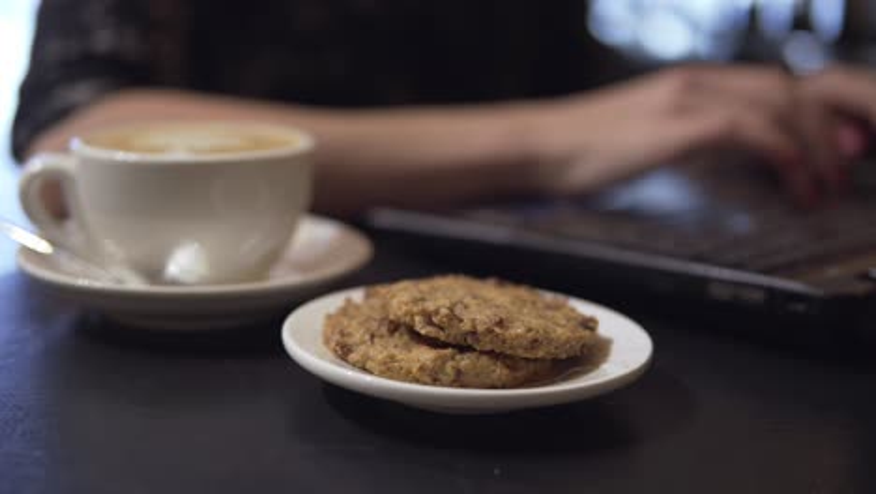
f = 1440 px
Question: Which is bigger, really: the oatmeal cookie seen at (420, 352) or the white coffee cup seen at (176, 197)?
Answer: the white coffee cup

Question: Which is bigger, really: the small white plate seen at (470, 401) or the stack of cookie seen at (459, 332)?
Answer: the small white plate

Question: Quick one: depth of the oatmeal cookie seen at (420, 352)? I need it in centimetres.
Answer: 53.5 cm

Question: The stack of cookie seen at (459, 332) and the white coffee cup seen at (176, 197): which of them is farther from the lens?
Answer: the white coffee cup

